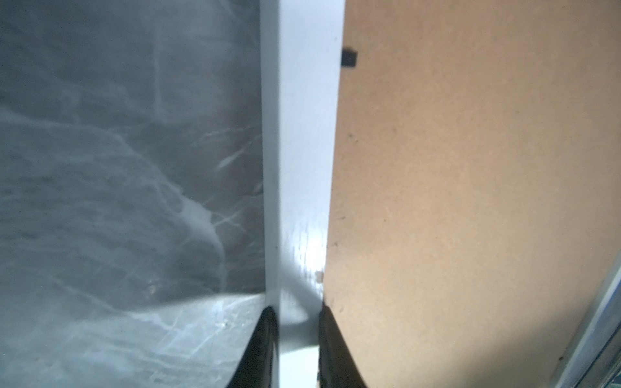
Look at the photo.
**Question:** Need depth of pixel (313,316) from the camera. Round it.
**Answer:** approximately 0.08 metres

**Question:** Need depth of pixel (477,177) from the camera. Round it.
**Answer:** approximately 0.11 metres

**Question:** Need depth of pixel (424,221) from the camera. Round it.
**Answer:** approximately 0.11 metres

